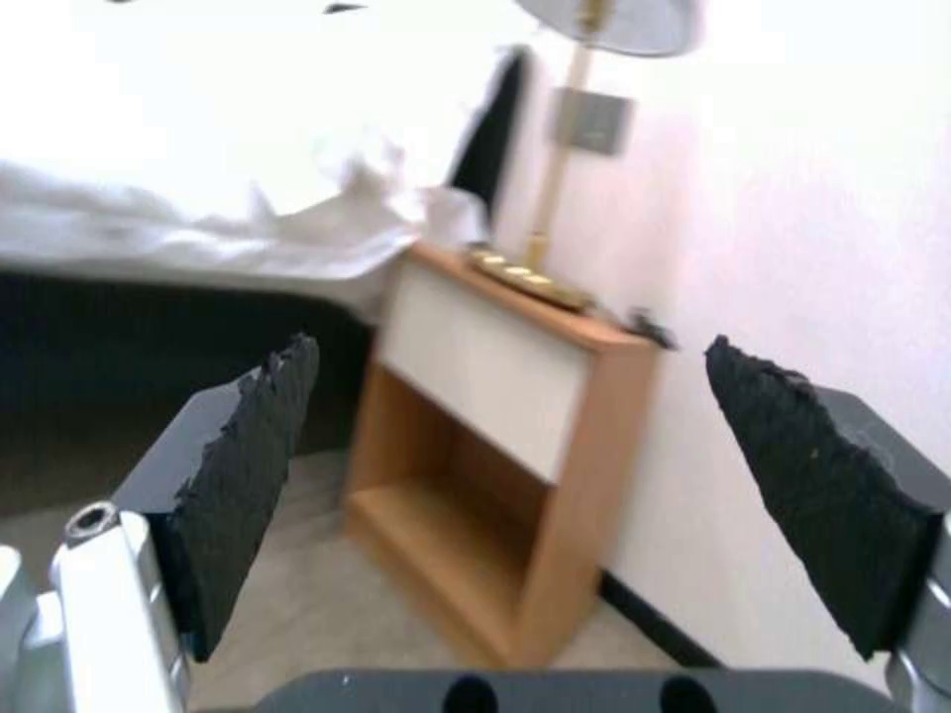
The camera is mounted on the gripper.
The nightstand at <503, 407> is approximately 0.489 m in width.
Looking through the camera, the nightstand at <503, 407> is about 0.688 m away.
